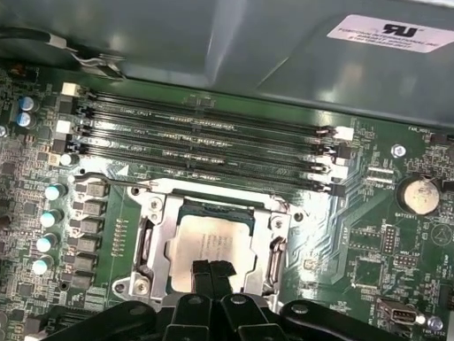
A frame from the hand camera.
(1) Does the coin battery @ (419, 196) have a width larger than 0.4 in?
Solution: yes
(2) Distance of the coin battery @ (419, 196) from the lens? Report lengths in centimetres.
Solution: 19.5 cm
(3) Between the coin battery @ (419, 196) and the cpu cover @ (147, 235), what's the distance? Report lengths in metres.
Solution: 0.154 m
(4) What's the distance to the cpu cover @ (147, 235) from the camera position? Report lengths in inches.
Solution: 7.7 in
